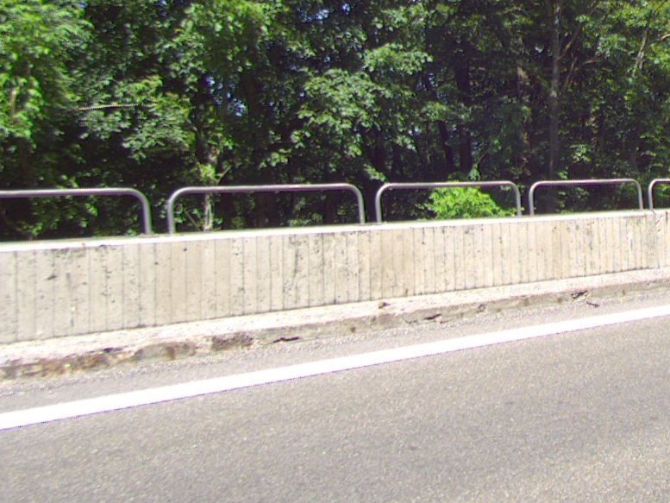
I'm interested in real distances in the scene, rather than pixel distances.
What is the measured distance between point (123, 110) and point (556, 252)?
7488 mm

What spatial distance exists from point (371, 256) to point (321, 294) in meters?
0.62

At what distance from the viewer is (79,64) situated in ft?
48.6

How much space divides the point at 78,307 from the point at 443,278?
11.3 feet

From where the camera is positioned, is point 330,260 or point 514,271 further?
point 514,271

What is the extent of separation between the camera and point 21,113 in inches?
470

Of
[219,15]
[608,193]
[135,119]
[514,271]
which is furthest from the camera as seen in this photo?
[608,193]

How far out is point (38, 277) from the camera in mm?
7210

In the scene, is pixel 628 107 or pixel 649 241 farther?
pixel 628 107

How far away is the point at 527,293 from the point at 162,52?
773cm

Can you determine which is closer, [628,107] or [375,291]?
[375,291]

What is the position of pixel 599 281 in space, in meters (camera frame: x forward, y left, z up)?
(9.07, -2.86, -0.35)

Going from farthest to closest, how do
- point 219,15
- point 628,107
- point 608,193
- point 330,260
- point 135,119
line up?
point 608,193 > point 628,107 > point 135,119 > point 219,15 > point 330,260

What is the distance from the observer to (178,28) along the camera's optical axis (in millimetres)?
12112

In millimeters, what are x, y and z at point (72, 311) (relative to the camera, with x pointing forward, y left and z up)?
(7317, 1969, -416)

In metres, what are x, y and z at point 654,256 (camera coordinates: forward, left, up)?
(10.40, -4.03, -0.11)

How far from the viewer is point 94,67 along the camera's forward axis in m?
14.7

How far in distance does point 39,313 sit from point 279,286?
194 cm

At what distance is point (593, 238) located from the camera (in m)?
9.89

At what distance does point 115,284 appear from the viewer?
7.45m

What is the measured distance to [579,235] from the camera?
976 cm

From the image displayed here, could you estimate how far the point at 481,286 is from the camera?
9.13 meters

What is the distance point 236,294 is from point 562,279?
3.64 m
